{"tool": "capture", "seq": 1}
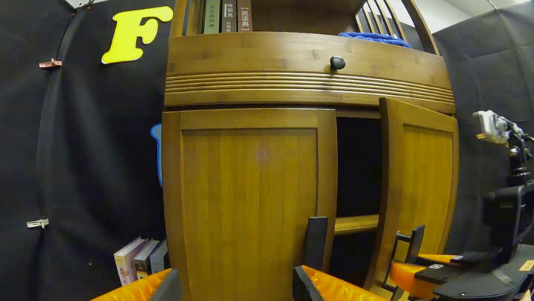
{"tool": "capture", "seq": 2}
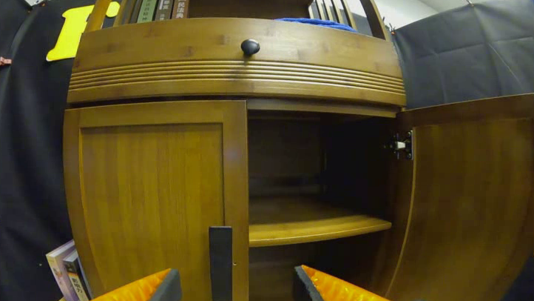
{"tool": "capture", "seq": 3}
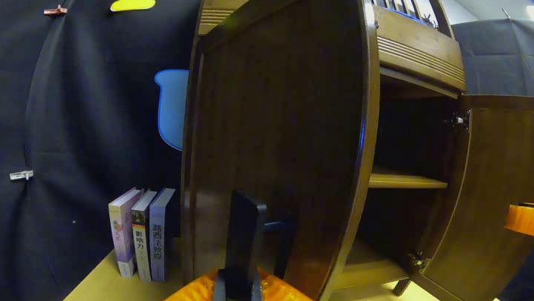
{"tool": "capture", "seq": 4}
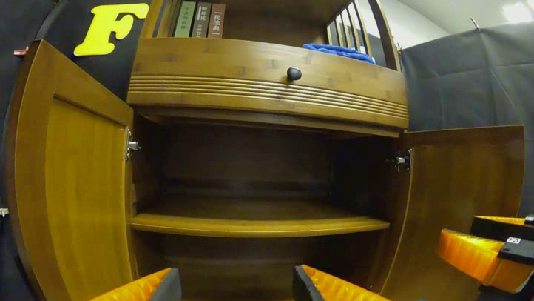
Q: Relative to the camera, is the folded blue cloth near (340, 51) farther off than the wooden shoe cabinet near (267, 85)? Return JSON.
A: {"value": true}
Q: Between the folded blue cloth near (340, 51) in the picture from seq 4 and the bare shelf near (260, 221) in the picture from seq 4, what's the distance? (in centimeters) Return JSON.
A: {"value_cm": 47.6}
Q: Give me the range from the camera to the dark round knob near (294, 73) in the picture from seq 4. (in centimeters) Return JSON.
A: {"value_cm": 38.5}
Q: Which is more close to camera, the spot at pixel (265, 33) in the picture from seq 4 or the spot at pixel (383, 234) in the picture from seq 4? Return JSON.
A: {"value": "spot at pixel (383, 234) in the picture from seq 4"}
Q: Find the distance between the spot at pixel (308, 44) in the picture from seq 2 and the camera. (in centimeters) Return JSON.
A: {"value_cm": 33.2}
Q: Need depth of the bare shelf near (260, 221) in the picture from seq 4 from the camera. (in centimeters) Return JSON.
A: {"value_cm": 44.2}
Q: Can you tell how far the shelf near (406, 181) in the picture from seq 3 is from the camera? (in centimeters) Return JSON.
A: {"value_cm": 41.1}
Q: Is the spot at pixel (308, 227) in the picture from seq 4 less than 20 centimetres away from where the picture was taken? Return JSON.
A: {"value": false}
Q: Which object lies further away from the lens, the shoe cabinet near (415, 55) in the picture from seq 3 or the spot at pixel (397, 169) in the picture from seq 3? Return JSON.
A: {"value": "spot at pixel (397, 169) in the picture from seq 3"}
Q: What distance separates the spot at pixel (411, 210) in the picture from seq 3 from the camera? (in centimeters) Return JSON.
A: {"value_cm": 52.4}
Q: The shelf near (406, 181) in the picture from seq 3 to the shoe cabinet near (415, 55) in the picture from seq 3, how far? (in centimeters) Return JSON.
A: {"value_cm": 27.5}
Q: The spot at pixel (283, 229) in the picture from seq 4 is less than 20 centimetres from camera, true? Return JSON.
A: {"value": false}
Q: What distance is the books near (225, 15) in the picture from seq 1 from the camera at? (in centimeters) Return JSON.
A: {"value_cm": 58.7}
